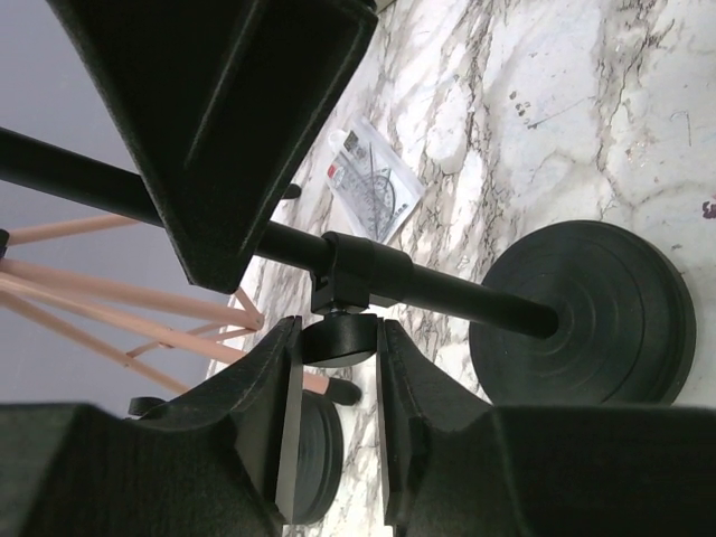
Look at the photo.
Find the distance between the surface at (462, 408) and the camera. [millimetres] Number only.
74

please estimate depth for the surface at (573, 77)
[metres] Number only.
0.264

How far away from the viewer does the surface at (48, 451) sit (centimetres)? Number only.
3.1

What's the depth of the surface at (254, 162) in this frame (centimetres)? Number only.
11.0

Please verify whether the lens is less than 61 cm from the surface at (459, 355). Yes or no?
Yes.

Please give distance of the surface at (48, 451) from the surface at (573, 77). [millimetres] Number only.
307

